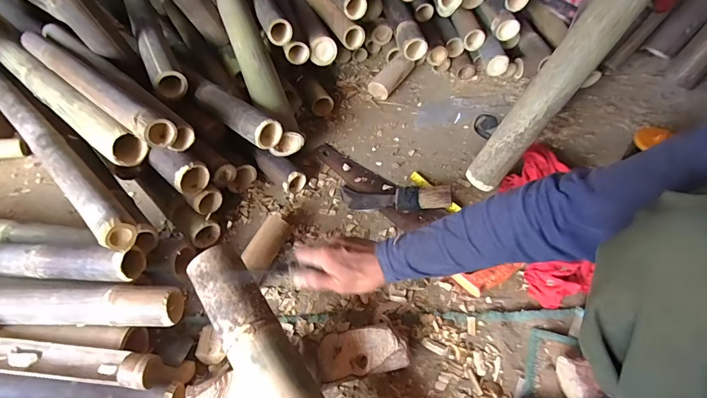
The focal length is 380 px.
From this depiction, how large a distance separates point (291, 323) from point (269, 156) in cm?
35.7

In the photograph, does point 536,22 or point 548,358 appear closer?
point 548,358

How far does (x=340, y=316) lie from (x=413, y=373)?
0.499ft

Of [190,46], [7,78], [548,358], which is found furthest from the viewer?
[190,46]

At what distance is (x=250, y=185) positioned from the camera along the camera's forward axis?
84.8cm

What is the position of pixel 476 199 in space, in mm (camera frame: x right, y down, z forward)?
(256, 1, 804)

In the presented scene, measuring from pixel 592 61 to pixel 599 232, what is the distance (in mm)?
382

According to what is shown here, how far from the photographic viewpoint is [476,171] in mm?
775

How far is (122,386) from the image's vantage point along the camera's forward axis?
0.528 metres

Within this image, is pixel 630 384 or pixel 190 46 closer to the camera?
pixel 630 384

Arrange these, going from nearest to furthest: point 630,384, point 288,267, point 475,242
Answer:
1. point 630,384
2. point 475,242
3. point 288,267

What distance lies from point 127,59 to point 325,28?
1.582 ft

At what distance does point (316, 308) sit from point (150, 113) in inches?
16.98

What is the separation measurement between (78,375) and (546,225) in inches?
26.59

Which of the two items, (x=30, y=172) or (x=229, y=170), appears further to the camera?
(x=30, y=172)

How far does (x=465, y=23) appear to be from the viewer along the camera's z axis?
3.244ft

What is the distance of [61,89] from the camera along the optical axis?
76.6 cm

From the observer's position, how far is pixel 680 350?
0.218m

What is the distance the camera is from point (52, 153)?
68.2 centimetres

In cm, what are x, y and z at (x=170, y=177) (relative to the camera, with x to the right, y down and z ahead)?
(-33.8, -3.9, 69.1)

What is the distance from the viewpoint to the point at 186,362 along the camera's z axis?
61.7 centimetres

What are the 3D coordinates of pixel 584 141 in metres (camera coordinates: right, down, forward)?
(0.519, -0.128, 0.872)

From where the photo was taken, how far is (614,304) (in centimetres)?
24.6
